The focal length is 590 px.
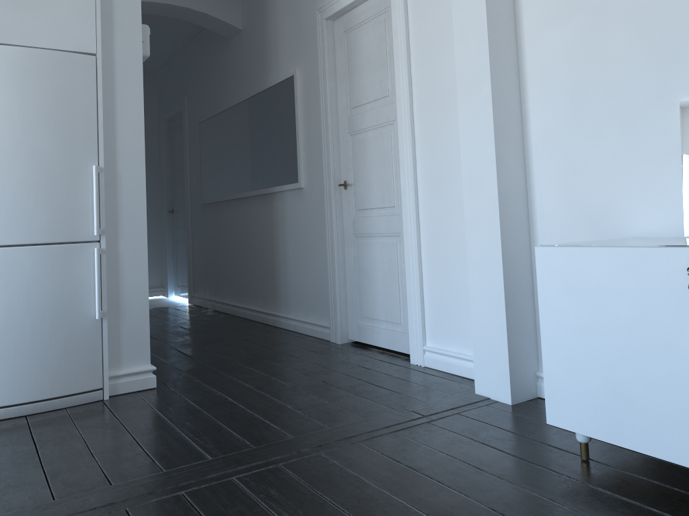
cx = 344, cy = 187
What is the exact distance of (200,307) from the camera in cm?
662

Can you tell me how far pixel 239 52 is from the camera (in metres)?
5.76

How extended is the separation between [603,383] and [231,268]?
453cm

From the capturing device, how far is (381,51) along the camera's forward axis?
12.7 feet

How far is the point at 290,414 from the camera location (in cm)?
266

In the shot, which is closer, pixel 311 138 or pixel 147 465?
pixel 147 465

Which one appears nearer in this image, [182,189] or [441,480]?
[441,480]

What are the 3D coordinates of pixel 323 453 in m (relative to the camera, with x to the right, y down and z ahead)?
(-0.08, 0.99, 2.20)

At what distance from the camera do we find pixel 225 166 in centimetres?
603

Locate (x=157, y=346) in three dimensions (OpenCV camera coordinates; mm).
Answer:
(-1402, 1191, 4434)

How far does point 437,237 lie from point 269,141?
2249 mm

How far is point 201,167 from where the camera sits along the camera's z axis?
6.63 meters

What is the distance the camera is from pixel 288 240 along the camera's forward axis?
4889mm

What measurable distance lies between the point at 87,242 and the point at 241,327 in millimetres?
2252

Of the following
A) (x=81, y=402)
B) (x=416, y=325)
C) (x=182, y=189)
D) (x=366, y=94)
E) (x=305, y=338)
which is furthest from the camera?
(x=182, y=189)

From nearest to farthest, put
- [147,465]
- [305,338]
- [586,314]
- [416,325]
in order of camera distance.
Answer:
[586,314]
[147,465]
[416,325]
[305,338]

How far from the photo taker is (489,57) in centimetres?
275

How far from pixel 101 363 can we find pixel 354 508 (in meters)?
1.82

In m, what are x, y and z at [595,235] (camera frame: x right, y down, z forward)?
(1.06, 0.20, 2.51)

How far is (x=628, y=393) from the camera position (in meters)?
1.79

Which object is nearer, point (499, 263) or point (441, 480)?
point (441, 480)

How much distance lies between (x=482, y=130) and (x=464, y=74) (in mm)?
305

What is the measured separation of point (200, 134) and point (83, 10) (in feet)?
11.6
